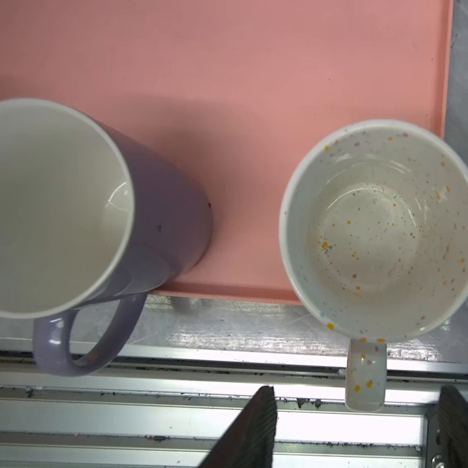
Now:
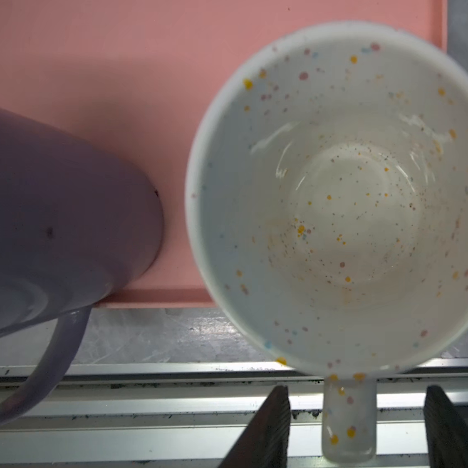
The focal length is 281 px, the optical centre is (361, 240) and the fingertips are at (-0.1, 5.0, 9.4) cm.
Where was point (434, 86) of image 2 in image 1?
[438, 160]
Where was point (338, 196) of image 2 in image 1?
[355, 222]
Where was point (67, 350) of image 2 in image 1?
[128, 324]
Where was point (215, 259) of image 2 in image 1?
[292, 255]
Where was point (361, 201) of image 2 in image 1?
[373, 227]
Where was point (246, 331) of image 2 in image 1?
[309, 304]
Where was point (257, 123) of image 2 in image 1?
[322, 169]
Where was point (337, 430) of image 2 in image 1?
[359, 382]
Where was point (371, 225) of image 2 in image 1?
[380, 247]
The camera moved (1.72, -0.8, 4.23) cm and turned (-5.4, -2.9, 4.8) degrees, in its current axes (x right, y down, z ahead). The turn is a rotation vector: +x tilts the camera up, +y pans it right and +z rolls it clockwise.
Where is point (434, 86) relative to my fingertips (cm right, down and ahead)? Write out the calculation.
Same point in image 1: (438, 160)
Lens distortion: small
Corrected for the turn = (438, 160) rotated by (5.4, 2.9, -4.8) degrees = (448, 122)
Shift in y = 122 - 86 = 36 px
Pixels from centre = 122 - 240 = -118 px
Depth = (focal length × move down - pixels from centre × move ahead) / shift = (281 × (-0.8) - (-118) × 4.23) / 36 = (-224.8 - (-499.14)) / 36 = 274.34 / 36 = 7.6 cm
Right of the camera ≈ 2.0 cm
Down from the camera ≈ -3.9 cm
Offset = (right, down, depth) - fingertips = (2.0, -3.9, 7.6) - (-0.1, 5.0, 9.4) = (2.1, -8.9, -1.8) cm
Would the fingertips close on that exact spot? no
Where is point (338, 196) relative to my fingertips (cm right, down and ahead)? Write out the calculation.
Same point in image 1: (355, 222)
Lens distortion: small
Corrected for the turn = (355, 222) rotated by (5.4, 2.9, -4.8) degrees = (367, 195)
Shift in x = 367 - 338 = 29 px
Pixels from centre = 367 - 361 = 6 px
Depth = (focal length × move right - pixels from centre × move ahead) / shift = (281 × 1.72 - 6 × 4.23) / 29 = (483.32 - 25.38) / 29 = 457.94 / 29 = 15.8 cm
Right of the camera ≈ -1.3 cm
Down from the camera ≈ -2.3 cm
Offset = (right, down, depth) - fingertips = (-1.3, -2.3, 15.8) - (-0.1, 5.0, 9.4) = (-1.2, -7.3, 6.4) cm
Would the fingertips close on that exact spot? no
